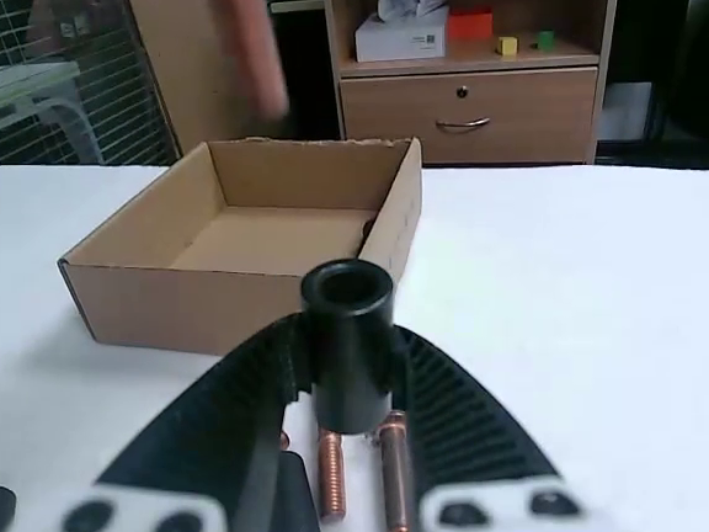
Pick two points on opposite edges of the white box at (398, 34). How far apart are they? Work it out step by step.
Physical span ≈ 18.0 cm
Edge pixels: (356, 37), (445, 31)
Span in the image = √((445 − 356)² + (37 − 31)²) = 89 px
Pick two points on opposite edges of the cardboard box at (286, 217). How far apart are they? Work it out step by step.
Physical span ≈ 20.5 cm
Edge pixels: (76, 306), (420, 161)
Span in the image = √((420 − 76)² + (306 − 161)²) = 373 px
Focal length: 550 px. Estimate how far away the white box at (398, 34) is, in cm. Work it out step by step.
Distance = focal length × physical span ÷ span in the image = 550 × 18.0 ÷ 89 = 111.2 cm
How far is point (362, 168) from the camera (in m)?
0.37
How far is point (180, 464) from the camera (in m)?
0.08
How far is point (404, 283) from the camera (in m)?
0.32
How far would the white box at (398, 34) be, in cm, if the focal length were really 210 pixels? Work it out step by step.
Distance = focal length × physical span ÷ span in the image = 210 × 18.0 ÷ 89 = 42.5 cm
